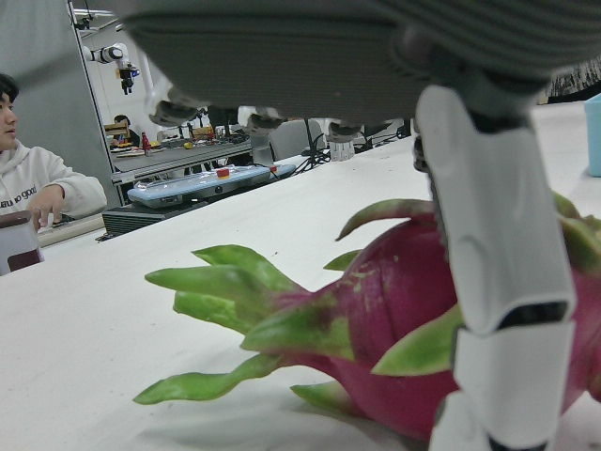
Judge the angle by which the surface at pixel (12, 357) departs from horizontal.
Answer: 0°
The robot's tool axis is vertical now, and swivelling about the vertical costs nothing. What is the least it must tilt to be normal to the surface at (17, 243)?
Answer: 85°
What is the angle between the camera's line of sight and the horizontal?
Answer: 16°
